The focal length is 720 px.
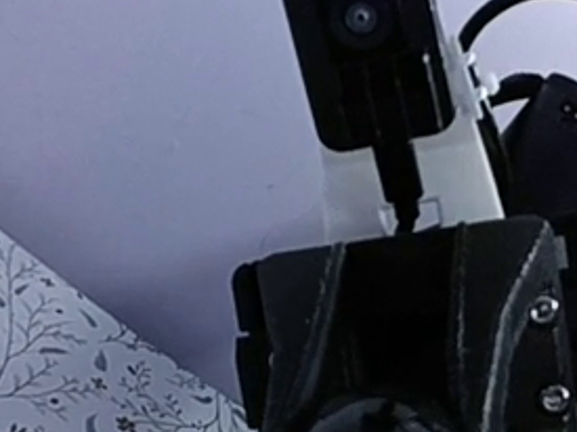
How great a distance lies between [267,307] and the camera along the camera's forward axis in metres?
0.154

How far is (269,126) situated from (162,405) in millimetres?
280

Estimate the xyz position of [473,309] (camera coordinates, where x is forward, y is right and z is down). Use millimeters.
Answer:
(127, 34, 17)

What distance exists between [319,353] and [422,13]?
0.081 metres

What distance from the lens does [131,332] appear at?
687 millimetres

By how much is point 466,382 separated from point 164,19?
2.061ft

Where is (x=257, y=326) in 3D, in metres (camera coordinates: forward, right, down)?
(0.188, -0.008, 0.029)

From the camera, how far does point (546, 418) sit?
0.147 m

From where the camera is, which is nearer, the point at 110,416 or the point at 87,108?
the point at 110,416

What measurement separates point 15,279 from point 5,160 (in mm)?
159

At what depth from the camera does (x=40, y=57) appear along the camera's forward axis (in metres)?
0.695

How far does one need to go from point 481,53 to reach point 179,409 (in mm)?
436

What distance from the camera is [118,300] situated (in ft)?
2.409

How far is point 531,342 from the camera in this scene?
0.147 m

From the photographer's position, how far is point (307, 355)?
132 mm

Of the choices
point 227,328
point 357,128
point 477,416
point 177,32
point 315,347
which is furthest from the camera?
point 227,328

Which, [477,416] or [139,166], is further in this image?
[139,166]

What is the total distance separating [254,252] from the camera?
2.341 ft

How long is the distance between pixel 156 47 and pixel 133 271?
0.746 ft

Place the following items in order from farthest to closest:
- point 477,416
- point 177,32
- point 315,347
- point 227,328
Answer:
point 227,328, point 177,32, point 315,347, point 477,416

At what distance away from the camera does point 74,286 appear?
0.737 meters

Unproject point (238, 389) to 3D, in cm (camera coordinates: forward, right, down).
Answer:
(73.9, -5.5, 18.1)

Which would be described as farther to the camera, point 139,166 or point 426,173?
point 139,166
